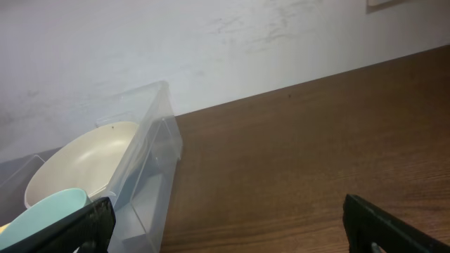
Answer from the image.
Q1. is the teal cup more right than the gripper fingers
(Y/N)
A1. N.

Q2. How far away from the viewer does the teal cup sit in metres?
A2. Roughly 0.222 m.

